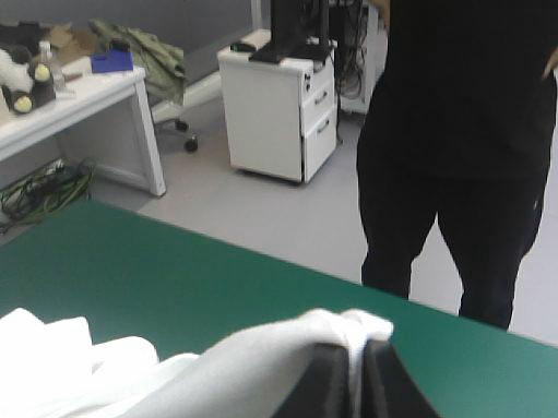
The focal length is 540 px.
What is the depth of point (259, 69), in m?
2.371
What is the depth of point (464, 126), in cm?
103.8
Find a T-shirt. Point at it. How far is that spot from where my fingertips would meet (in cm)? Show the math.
Where the fingertips would meet: pixel (354, 378), depth: about 12.2 cm
T-shirt: pixel (464, 104), depth: about 100.5 cm
Ahead = object depth - fingertip depth = 100.5 - 12.2 = 88.3 cm
Right of the fingertips: about 21.5 cm
Down from the fingertips: about -27.8 cm
Straight-line distance = sqrt(ahead^2 + right^2 + down^2) = sqrt(88.3^2 + 21.5^2 + (-27.8)^2) = 95.0 cm
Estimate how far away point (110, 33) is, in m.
2.627
